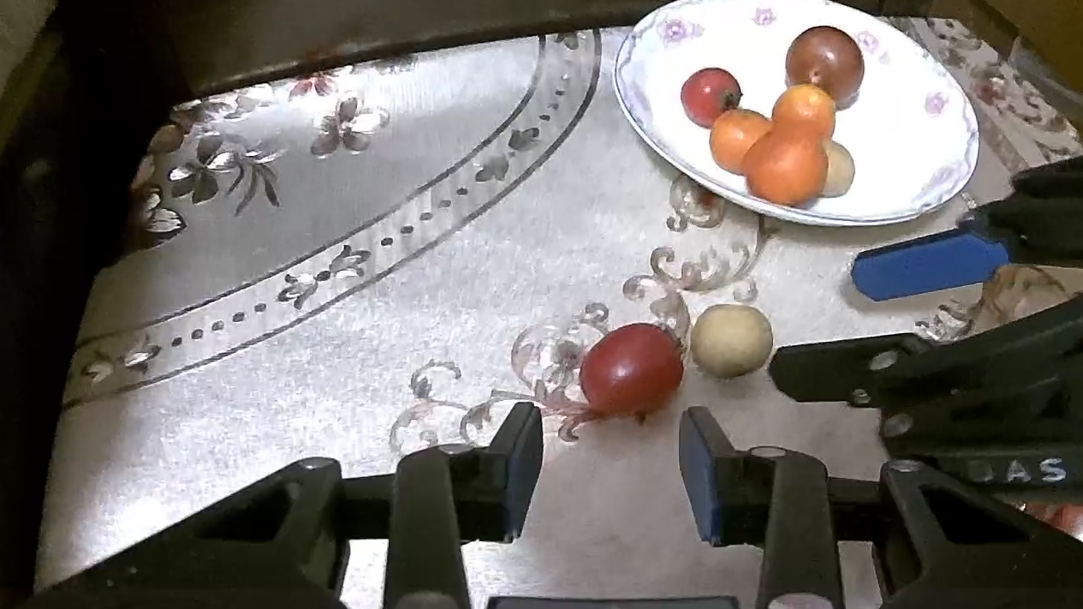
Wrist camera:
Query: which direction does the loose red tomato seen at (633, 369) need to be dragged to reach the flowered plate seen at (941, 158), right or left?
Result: right
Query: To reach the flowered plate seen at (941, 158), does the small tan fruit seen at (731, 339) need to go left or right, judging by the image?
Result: right
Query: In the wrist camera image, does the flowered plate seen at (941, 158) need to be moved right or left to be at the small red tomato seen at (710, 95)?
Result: left
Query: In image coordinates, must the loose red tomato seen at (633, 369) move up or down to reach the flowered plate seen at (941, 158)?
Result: up
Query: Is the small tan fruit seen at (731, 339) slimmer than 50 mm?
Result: Yes.
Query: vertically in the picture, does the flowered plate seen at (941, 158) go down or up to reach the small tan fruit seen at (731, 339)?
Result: down
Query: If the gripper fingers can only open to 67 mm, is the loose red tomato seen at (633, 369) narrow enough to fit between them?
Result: Yes.
